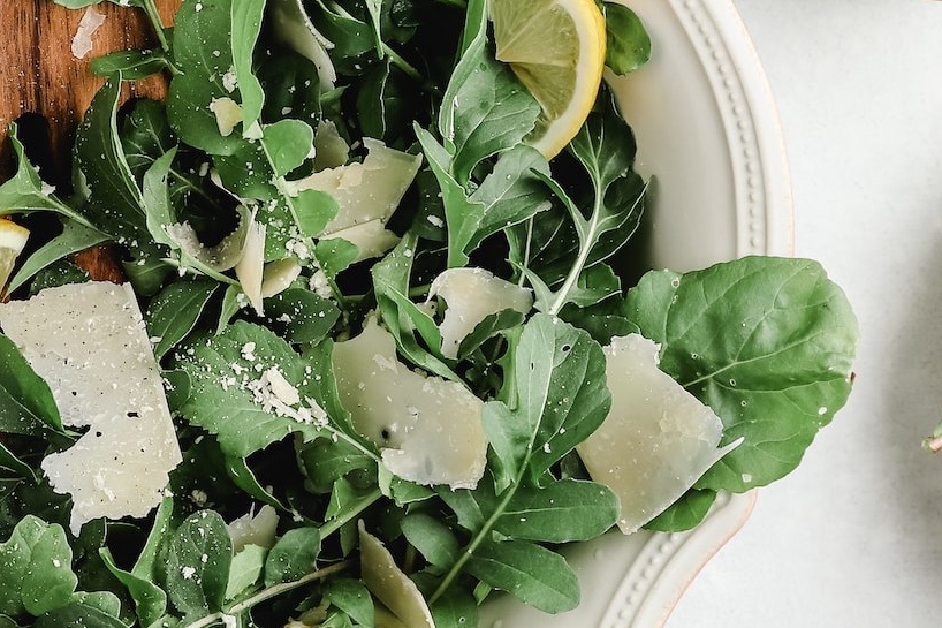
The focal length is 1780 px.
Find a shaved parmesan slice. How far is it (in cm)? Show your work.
Position in the image: (98, 396)
Edge pixels: (65, 285), (134, 513)
Size in pixels = sqrt((134 - 65)^2 + (513 - 285)^2) = 238 px
True size: about 5.0 cm
Depth = focal length * true size / size in pixels = 1780 * 5.0 / 238 = 37.4 cm
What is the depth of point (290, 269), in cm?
38.8
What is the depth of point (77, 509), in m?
0.374
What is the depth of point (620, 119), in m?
0.418
